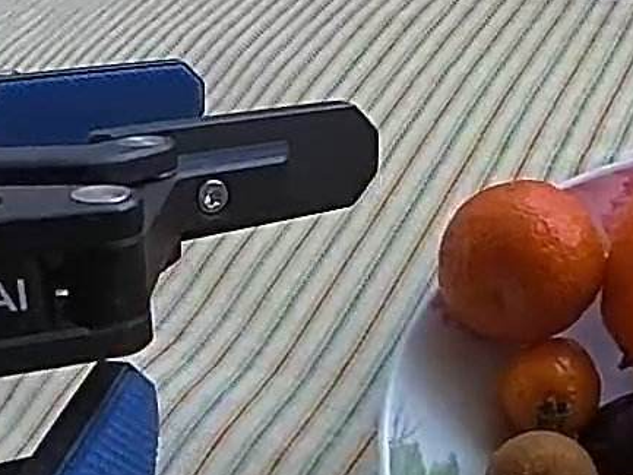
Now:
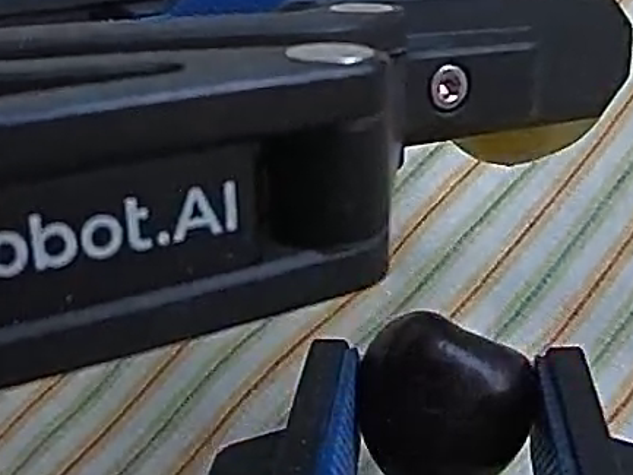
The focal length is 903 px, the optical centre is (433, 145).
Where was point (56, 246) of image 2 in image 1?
moved
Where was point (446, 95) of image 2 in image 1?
moved
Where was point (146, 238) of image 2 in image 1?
moved
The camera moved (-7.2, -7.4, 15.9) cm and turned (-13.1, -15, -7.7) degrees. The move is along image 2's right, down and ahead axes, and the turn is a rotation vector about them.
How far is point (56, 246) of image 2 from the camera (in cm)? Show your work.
Match in image 1: it moved, so can't triangulate
Estimated depth ≈ 5.4 cm
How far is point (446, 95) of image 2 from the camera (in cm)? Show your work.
Match in image 1: it moved, so can't triangulate
Estimated depth ≈ 10.4 cm
